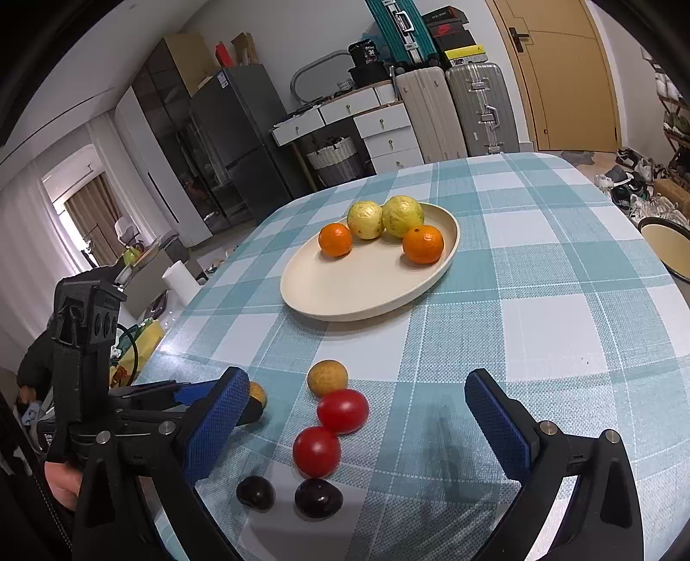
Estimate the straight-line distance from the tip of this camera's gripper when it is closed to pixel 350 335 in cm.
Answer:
9.5

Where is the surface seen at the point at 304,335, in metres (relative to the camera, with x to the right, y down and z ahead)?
(-0.050, 0.034, 0.247)

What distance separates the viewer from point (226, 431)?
83 millimetres

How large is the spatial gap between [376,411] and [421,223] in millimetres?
199

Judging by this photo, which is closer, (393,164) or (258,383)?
(258,383)

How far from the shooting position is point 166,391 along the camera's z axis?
167 millimetres

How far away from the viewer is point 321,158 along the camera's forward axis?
1.645 m

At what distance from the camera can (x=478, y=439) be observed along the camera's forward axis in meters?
0.123

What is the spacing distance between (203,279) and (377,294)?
1.790 m

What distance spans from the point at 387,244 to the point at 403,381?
0.176 m

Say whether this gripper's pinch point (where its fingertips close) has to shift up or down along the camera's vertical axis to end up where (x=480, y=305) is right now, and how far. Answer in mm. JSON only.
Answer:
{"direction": "up", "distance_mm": 31}

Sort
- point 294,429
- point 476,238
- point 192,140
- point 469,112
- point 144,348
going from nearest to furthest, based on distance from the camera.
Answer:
point 294,429 → point 476,238 → point 144,348 → point 469,112 → point 192,140

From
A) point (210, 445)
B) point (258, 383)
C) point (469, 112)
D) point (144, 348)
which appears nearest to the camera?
point (210, 445)

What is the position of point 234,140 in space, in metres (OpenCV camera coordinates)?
(-0.982, -1.261, 1.676)

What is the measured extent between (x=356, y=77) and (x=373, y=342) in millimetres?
1785

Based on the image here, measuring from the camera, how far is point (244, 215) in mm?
2392

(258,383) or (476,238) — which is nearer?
(258,383)

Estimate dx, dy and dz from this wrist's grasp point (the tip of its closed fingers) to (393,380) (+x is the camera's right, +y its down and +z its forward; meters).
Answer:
(0.024, 0.020, 0.047)

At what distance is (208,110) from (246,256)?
6.625 feet

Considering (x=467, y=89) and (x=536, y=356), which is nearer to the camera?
(x=536, y=356)

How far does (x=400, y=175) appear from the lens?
1.626 feet

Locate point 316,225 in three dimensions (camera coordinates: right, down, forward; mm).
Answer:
(-71, -127, 447)

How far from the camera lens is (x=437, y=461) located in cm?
12.4

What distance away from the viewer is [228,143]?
170.5 cm

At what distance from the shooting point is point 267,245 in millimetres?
479

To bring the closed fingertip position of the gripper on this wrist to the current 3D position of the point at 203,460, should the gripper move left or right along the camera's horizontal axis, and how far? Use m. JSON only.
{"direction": "left", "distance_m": 0.051}

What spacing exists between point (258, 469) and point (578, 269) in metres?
0.306
